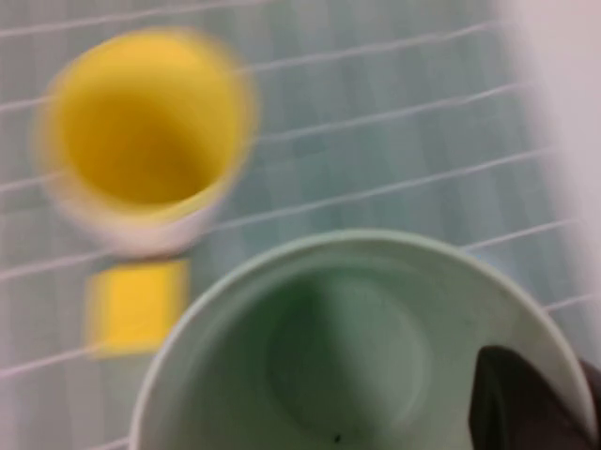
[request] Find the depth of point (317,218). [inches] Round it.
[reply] 13
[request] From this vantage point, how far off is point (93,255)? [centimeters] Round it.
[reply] 31
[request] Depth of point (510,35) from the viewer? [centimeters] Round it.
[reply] 39
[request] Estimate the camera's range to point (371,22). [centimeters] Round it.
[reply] 39
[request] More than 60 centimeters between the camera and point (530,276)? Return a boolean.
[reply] false
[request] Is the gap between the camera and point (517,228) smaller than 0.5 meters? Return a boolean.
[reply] true
